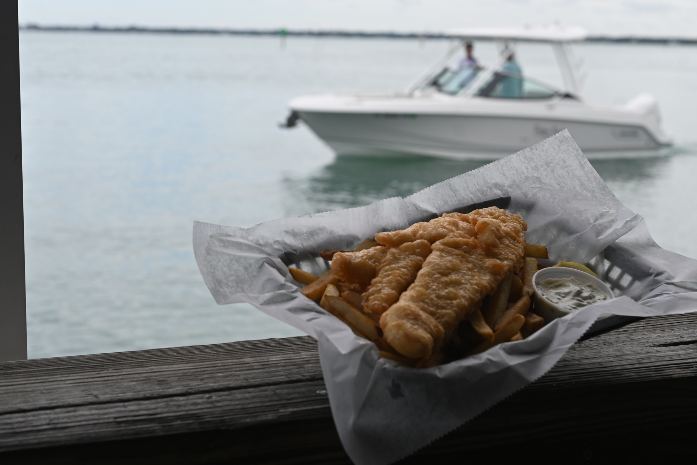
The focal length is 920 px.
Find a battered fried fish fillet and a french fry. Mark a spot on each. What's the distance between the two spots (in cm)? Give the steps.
Battered fried fish fillet: pixel (453, 278), depth ≈ 70.2 cm
French fry: pixel (500, 335), depth ≈ 68.5 cm
Difference across the image ≈ 5.3 cm
Depth difference = 70.2 − 68.5 = 1.7 cm
Straight-line distance = √(difference across the image² + depth difference²) = √(5.3² + 1.7²) = 5.6 cm
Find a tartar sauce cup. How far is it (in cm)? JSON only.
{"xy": [559, 274], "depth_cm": 78.8}
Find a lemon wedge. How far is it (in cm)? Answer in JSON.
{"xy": [575, 267], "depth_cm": 78.5}
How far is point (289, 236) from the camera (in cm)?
80.4
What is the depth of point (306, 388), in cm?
64.6
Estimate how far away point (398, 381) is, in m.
0.61
